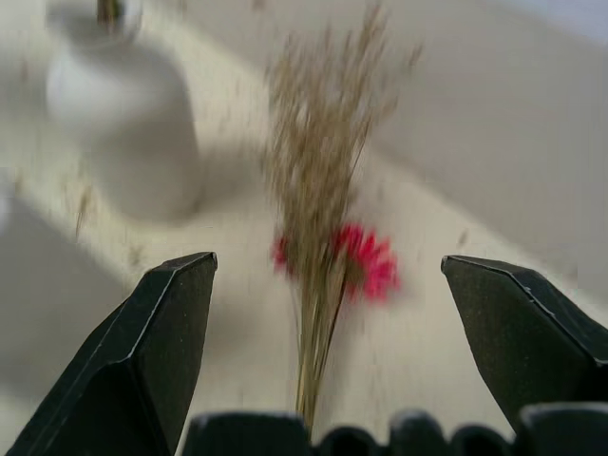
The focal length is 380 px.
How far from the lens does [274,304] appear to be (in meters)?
0.260

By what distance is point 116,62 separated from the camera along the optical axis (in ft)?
0.633

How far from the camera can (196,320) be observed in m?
0.088

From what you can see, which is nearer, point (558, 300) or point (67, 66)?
point (558, 300)

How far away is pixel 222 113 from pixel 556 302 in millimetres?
340

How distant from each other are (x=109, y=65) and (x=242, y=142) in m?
0.148

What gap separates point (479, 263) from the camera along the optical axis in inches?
3.49

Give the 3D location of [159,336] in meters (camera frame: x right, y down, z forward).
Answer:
(-0.025, 0.019, 0.065)

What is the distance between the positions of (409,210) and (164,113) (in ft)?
0.686

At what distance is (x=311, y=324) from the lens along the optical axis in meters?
0.249

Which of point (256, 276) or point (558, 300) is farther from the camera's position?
point (256, 276)

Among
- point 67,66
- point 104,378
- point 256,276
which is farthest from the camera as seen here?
point 256,276

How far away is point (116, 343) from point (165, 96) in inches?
6.80

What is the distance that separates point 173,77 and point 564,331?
21.1 centimetres

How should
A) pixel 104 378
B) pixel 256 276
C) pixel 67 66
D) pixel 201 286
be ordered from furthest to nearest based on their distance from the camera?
pixel 256 276, pixel 67 66, pixel 201 286, pixel 104 378

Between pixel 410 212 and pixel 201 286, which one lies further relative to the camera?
pixel 410 212

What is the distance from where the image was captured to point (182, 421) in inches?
2.90

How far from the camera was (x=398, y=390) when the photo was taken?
238mm

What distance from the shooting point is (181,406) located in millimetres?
73

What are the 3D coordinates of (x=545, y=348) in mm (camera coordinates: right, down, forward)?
(44, 21, 66)

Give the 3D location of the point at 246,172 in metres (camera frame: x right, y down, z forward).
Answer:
(-0.045, -0.046, 0.315)

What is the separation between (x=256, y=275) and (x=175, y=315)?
197 mm

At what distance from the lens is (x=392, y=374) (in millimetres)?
243
